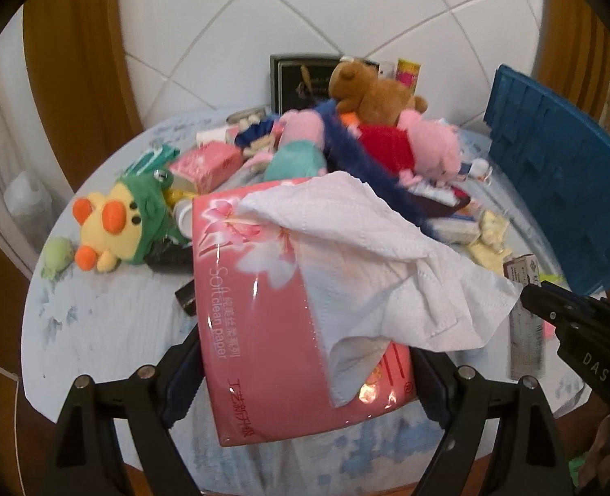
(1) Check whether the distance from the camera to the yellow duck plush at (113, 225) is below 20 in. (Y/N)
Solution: Y
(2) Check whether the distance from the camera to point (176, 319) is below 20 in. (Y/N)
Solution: Y
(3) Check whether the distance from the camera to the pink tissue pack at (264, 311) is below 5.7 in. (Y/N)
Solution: Y
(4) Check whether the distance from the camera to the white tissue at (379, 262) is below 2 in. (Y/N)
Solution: N
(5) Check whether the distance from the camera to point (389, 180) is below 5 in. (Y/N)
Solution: N
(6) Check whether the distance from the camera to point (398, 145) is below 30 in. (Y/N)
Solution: Y
